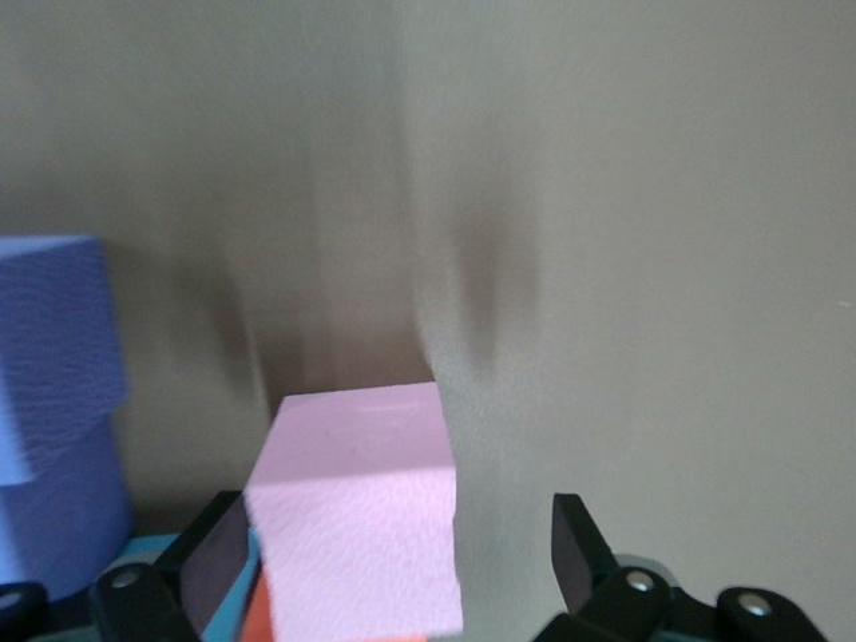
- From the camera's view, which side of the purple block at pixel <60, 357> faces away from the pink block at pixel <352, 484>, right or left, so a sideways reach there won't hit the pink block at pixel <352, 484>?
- left
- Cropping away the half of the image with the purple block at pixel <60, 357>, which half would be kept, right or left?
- right
